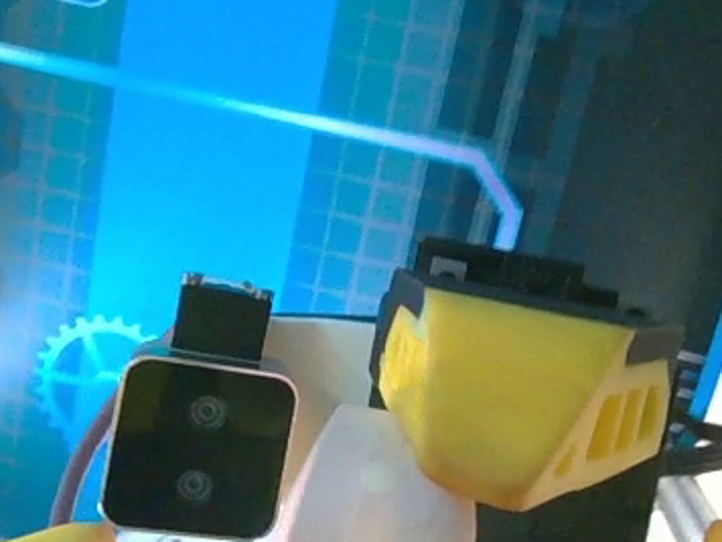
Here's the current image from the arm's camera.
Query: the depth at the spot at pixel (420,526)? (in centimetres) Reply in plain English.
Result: The spot at pixel (420,526) has a depth from the camera of 10.0cm.
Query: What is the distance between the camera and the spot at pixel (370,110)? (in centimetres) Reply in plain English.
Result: In this image, the depth of the spot at pixel (370,110) is roughly 72.8cm.
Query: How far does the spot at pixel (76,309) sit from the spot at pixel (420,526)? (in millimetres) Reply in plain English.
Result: As the crow flies, the spot at pixel (420,526) to the spot at pixel (76,309) is 764mm.
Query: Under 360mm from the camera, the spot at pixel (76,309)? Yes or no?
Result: No.
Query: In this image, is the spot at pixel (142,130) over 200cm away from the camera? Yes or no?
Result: No.
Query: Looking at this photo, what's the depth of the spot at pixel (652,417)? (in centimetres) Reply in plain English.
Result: The spot at pixel (652,417) lies at roughly 14.0cm from the camera.
